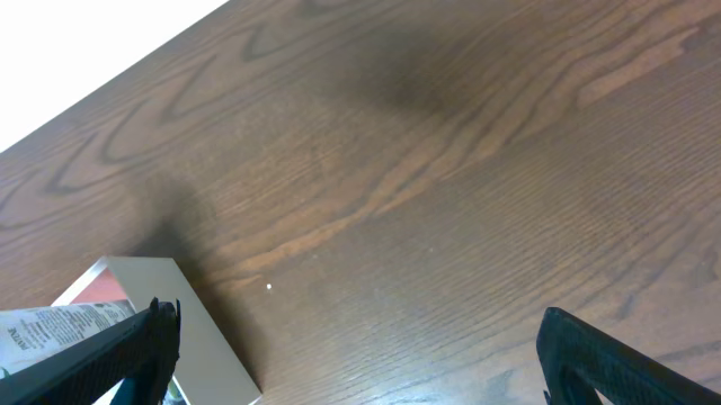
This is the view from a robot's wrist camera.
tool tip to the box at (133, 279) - 13 in
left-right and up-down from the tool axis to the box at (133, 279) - 9 in left, 6 in down
